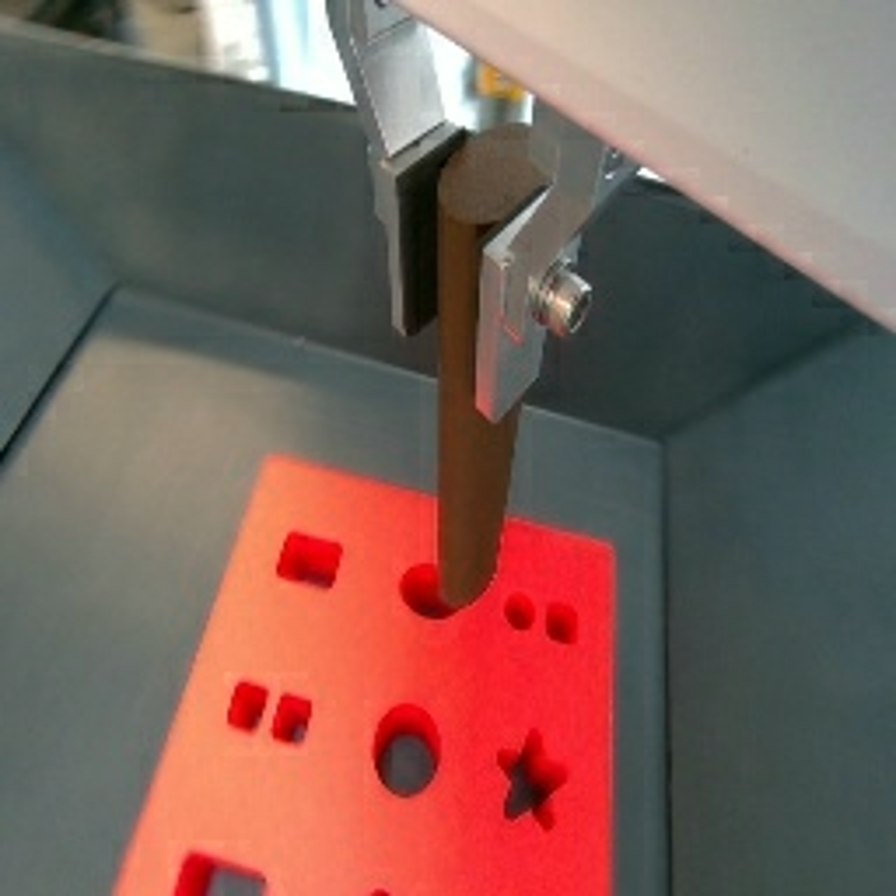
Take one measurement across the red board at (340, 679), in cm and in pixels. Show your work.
Actual span ≈ 23.4 cm
Edges: (190, 677), (610, 683)
Apparent span = sqrt((610 - 190)^2 + (683 - 677)^2) = 420 px
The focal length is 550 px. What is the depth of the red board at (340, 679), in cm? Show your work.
Distance = focal length * actual span / apparent span = 550 * 23.4 / 420 = 30.6 cm
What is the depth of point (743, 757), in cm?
30.8
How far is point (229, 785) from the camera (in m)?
0.276
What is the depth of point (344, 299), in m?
0.446
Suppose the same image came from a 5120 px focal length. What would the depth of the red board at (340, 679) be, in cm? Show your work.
Distance = focal length * actual span / apparent span = 5120 * 23.4 / 420 = 285.3 cm
